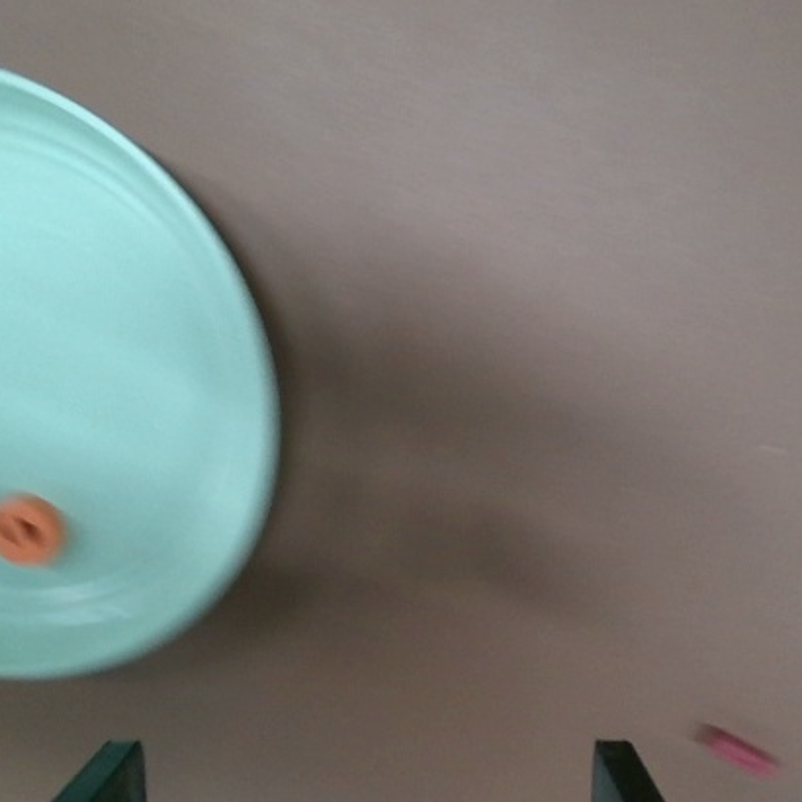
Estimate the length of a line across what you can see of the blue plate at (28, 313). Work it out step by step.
Actual span ≈ 19.1 cm
Edges: (32, 83), (32, 675)
Apparent span = 675 − 83 = 592 px
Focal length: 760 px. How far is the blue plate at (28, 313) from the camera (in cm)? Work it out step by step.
Depth = focal length × actual span / apparent span = 760 × 19.1 / 592 = 24.5 cm
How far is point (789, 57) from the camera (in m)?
0.225
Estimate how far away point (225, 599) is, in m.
0.283
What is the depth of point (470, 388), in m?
0.257
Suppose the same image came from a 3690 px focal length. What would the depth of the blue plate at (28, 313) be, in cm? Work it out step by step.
Depth = focal length × actual span / apparent span = 3690 × 19.1 / 592 = 119.1 cm
